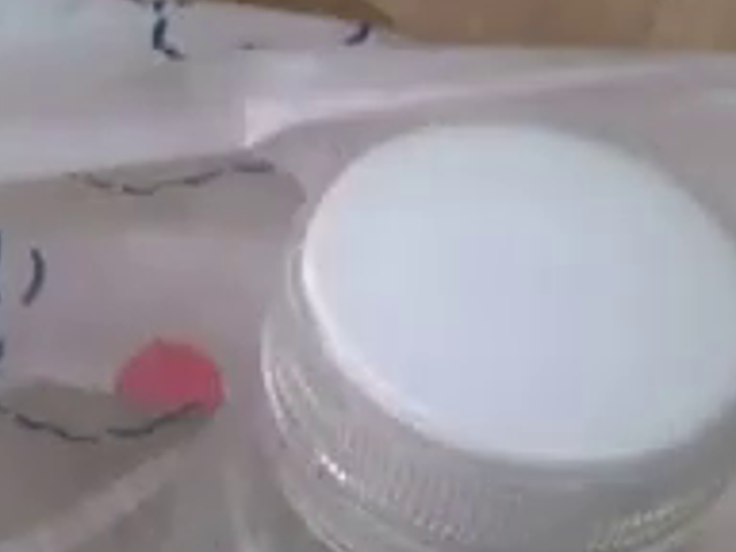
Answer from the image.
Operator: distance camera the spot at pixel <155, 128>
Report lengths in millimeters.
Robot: 263 mm
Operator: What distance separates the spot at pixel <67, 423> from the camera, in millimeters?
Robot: 298 mm
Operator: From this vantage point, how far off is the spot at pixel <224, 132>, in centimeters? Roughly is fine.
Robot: 27 cm
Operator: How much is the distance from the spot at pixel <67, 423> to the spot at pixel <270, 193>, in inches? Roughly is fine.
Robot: 3 in
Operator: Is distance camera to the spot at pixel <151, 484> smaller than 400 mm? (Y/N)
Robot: Y
